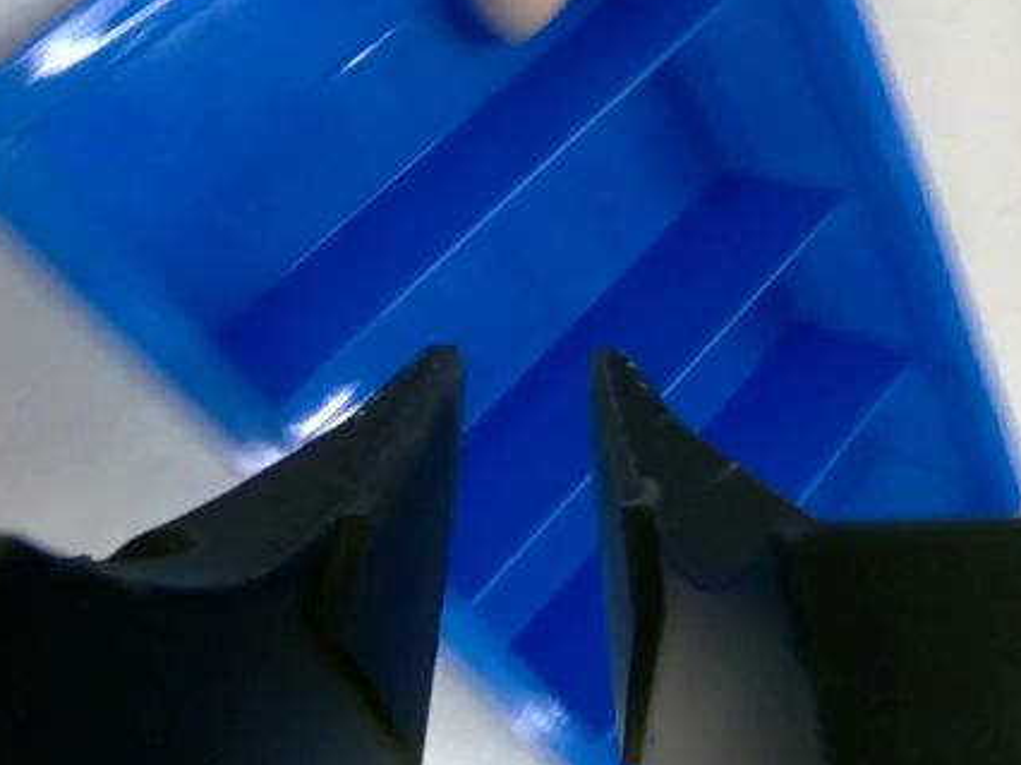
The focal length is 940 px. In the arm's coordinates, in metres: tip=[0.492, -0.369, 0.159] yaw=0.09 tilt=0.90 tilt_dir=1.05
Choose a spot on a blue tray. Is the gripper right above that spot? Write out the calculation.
Blue tray: at (274, 154)
Spot straight below the gripper: (249, 250)
Offset right in the picture ≈ 0.007 m
Offset up in the picture ≈ 0.026 m
Picture right, in the arm's axes = (cos(yaw), sin(yaw)) = (cos(0.09), sin(0.09)) = (0.996, 0.090)
Picture up, in the arm's axes = (-sin(yaw), cos(yaw)) = (-0.090, 0.996)
Move = offset right × picture right + offset up × picture up = 0.007 × (0.996, 0.090) + 0.026 × (-0.090, 0.996) = (0.005, 0.027) m
Target = tip + move = (0.492, -0.369) + (0.005, 0.027) = (0.497, -0.342) m
Distance to move = √(0.005² + 0.027²) = 0.027 m
Lined up (within 0.02 m)? 0.027 ≥ 0.02, so no
